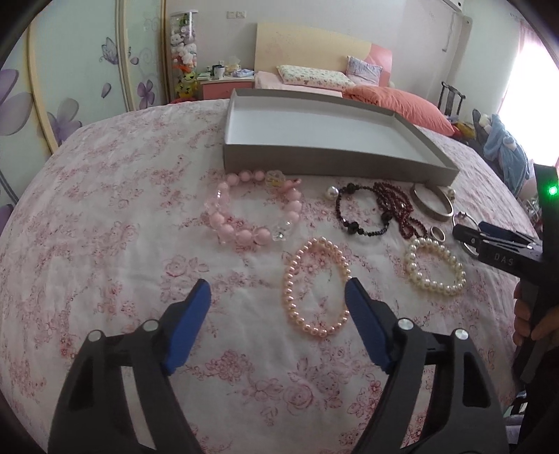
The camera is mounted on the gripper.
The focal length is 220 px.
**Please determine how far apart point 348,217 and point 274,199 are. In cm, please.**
6.8 cm

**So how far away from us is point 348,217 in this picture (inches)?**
7.3 in

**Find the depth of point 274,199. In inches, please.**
7.4 in

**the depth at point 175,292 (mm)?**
126 mm

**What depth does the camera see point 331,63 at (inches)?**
65.1 in

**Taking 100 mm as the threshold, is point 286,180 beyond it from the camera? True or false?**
true

